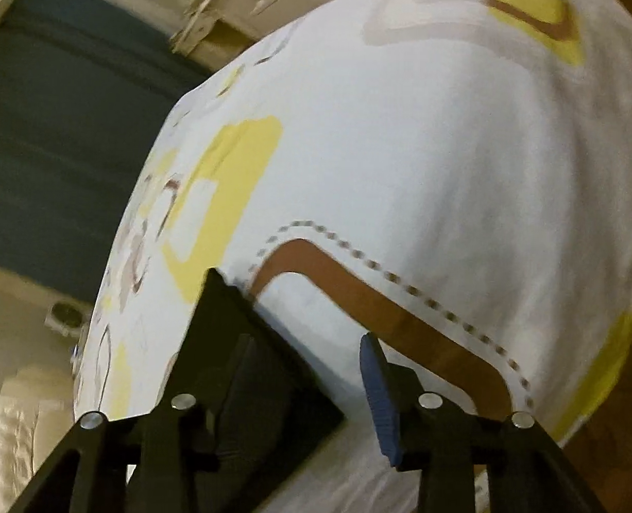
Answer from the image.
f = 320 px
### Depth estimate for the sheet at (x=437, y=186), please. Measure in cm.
13.0 cm.

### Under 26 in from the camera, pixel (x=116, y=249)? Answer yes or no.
No.

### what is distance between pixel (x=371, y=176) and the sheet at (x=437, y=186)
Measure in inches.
1.5 in.

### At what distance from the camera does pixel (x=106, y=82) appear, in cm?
211.3 cm.

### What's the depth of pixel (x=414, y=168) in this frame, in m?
0.139 m.

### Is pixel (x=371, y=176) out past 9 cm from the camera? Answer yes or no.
Yes.

